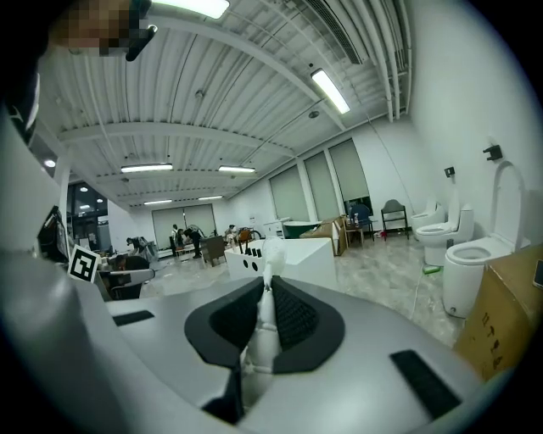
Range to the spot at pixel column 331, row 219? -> about 2.37 m
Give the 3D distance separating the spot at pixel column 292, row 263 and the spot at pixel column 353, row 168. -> about 3.41 m
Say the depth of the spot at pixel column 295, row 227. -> about 3.78 m
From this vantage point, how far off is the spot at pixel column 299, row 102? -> about 1.97 m
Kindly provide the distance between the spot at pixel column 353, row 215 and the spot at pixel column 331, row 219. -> about 1.00 m
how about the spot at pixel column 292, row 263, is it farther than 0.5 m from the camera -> yes
